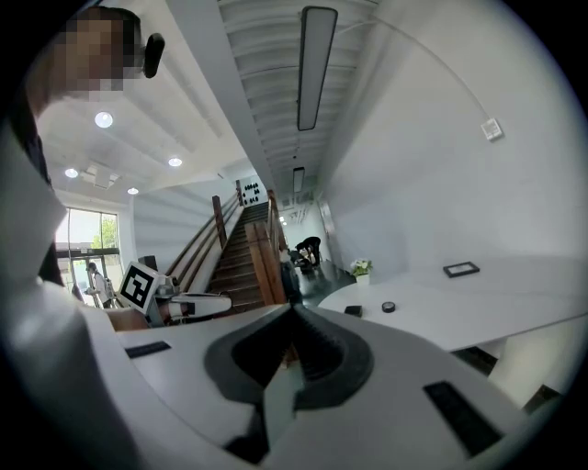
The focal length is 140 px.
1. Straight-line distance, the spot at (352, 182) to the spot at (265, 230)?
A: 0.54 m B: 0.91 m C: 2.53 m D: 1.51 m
D
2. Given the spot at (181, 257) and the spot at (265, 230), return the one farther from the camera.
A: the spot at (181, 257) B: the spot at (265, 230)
A
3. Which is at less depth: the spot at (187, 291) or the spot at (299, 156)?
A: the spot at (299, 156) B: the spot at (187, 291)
B
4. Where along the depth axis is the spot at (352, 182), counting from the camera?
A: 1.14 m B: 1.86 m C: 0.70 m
B
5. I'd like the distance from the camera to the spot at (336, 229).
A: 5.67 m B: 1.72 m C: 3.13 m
C
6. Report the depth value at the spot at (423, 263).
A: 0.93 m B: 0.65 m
A
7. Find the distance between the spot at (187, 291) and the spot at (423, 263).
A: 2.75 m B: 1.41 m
A
